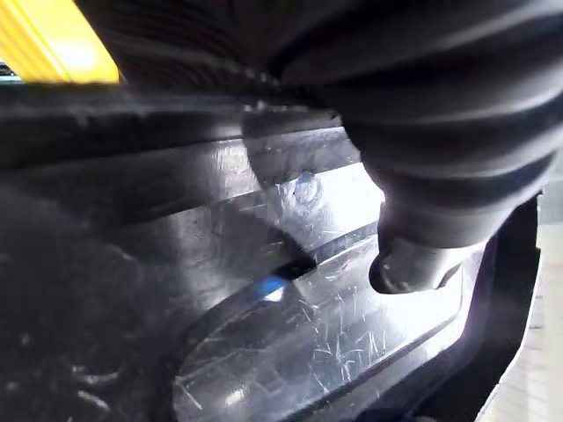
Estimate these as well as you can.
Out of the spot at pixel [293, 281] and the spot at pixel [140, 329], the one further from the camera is the spot at pixel [293, 281].
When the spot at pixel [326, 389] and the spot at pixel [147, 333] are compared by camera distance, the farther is the spot at pixel [326, 389].
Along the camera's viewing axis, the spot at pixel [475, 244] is 0.065 m out.
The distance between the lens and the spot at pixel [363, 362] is 0.125 m.
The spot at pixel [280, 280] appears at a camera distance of 0.095 m.
